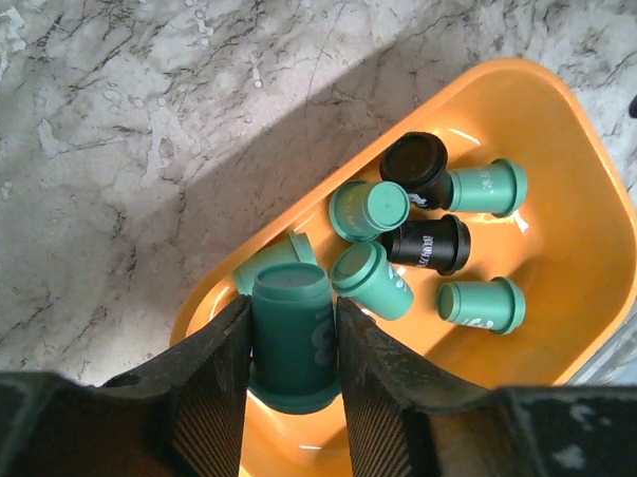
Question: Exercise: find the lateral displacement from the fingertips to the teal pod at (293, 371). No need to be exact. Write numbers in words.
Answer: Right five millimetres.

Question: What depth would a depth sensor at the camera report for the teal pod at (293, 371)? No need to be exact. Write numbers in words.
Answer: One hundred thirty millimetres.

